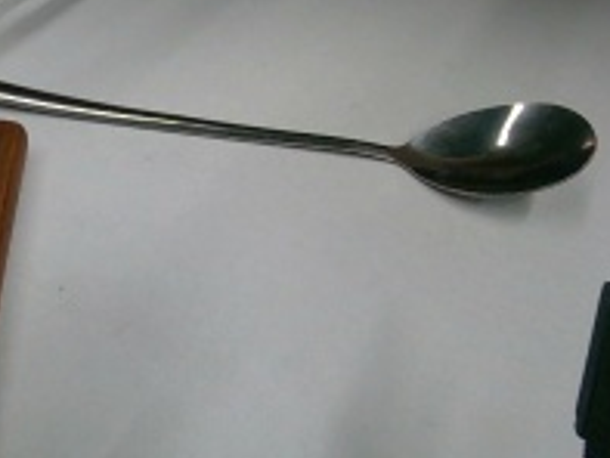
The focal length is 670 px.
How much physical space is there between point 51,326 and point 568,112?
0.156 metres

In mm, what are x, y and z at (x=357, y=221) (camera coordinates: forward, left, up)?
(193, -14, 2)

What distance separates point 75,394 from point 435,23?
207 millimetres

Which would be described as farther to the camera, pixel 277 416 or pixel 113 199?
pixel 113 199

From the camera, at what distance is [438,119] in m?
0.235

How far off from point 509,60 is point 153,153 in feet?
0.483

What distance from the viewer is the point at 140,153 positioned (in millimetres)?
191

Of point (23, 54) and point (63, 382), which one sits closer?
point (63, 382)

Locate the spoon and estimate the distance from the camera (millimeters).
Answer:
[311,140], 209 millimeters

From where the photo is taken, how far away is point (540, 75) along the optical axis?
0.872 feet

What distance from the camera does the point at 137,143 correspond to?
0.194m

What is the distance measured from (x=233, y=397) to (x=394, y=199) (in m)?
0.083

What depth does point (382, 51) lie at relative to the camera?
0.256m

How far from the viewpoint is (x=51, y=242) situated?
16.2 centimetres

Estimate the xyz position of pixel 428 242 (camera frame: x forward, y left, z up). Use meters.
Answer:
(0.194, -0.033, -0.004)

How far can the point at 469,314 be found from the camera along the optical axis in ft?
0.591

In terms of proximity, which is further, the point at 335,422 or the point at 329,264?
the point at 329,264

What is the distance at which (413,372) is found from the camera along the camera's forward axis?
0.164m
